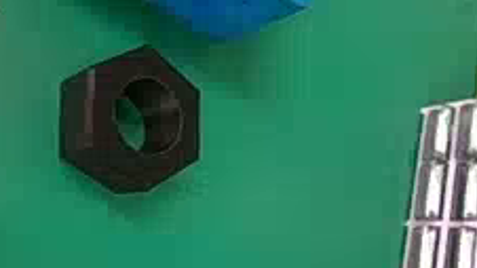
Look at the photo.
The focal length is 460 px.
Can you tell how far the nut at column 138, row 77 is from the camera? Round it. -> Roughly 29 centimeters.
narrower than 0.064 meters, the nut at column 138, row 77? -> No.
